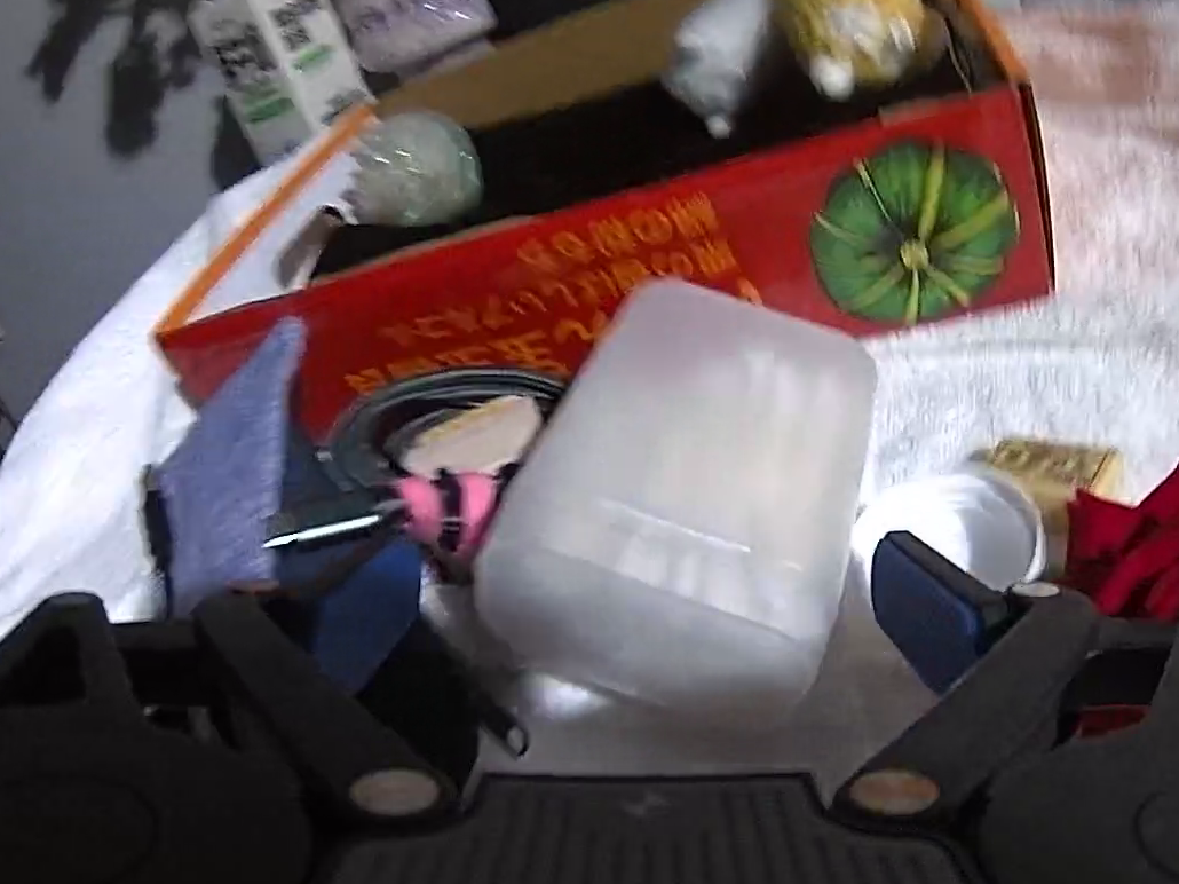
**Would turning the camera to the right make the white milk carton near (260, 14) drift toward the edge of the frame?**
yes

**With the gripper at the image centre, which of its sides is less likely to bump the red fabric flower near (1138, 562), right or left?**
left

